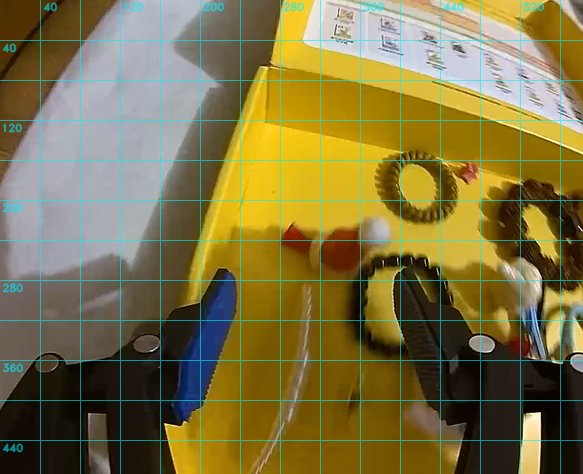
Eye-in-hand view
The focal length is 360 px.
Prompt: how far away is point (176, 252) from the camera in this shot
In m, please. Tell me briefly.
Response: Point (176, 252) lies at roughly 0.200m from the camera.

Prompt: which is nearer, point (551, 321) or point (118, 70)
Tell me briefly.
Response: Between point (551, 321) and point (118, 70), the one that comes first in depth is point (551, 321).

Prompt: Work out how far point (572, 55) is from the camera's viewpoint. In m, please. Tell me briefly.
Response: From the lens, point (572, 55) is about 0.273m away.

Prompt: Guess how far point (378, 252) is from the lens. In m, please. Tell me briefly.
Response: Point (378, 252) sits 0.217m from the camera.

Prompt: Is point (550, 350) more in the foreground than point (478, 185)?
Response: Yes.

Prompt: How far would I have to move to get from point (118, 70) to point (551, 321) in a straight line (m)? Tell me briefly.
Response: Between point (118, 70) and point (551, 321), the distance is 0.389m.

